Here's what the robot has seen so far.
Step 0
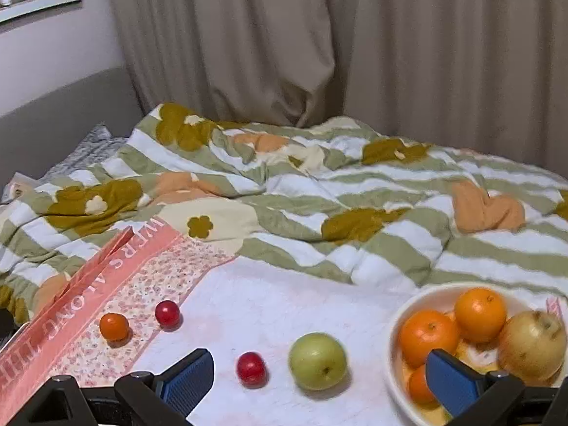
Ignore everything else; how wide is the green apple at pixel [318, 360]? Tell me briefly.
53 mm, roughly.
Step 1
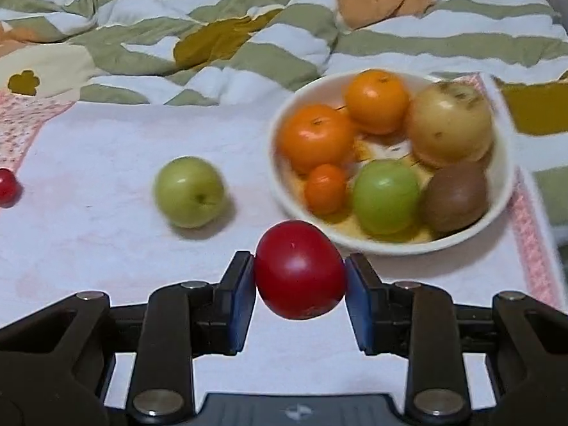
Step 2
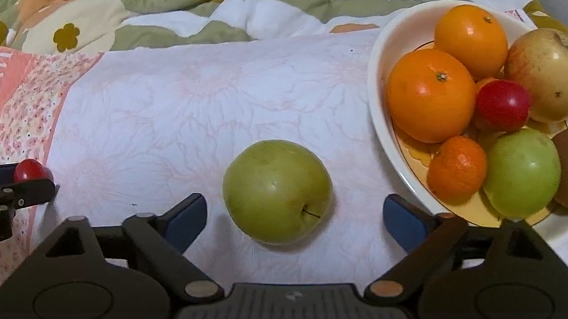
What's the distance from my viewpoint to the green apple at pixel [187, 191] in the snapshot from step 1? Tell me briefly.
Close to 338 mm.
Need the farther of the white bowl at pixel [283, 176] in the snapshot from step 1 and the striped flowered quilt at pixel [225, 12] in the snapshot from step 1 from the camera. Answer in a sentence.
The striped flowered quilt is further.
